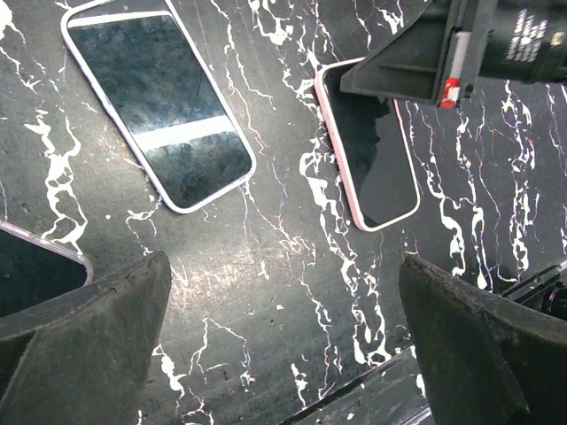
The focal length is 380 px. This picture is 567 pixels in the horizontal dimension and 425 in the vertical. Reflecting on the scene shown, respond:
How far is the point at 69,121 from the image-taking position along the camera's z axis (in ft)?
0.84

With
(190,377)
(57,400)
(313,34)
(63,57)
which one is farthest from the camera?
(313,34)

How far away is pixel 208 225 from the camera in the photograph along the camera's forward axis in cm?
29.6

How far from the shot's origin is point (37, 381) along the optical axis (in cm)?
7.2

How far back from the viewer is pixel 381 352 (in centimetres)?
36.8

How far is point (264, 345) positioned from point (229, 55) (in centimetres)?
23.5

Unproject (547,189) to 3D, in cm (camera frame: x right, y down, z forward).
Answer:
(33.8, -2.9, 47.9)

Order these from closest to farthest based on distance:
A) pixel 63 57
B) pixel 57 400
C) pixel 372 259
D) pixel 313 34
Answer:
1. pixel 57 400
2. pixel 63 57
3. pixel 313 34
4. pixel 372 259

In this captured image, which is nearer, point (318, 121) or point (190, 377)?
point (190, 377)

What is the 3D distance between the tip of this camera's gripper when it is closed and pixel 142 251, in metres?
0.16

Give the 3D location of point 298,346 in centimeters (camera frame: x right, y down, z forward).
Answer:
(1.3, 11.6, 33.0)

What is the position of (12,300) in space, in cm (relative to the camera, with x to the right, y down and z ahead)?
(-16.6, 5.4, 23.5)

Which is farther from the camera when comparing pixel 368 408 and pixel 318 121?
pixel 368 408

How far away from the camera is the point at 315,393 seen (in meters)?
0.34

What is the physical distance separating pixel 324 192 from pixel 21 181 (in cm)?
22.4

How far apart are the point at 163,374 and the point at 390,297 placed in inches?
8.51

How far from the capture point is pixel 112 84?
256 mm

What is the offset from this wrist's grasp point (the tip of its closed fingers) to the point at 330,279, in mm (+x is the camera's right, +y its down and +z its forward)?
(43, 41, 194)

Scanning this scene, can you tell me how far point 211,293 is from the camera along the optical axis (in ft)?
0.97

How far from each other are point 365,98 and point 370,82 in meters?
0.04

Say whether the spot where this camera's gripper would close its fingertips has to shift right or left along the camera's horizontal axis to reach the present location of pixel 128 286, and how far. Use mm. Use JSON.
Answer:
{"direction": "left", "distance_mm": 45}

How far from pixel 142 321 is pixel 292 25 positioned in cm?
28.5

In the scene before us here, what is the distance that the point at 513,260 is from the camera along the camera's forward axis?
45.2cm

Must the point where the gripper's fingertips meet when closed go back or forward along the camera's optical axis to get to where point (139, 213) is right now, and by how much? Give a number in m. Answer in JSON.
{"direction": "forward", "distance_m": 0.125}

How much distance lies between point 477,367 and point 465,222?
0.36 metres

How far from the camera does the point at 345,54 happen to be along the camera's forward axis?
0.35 m

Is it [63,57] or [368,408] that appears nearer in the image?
[63,57]
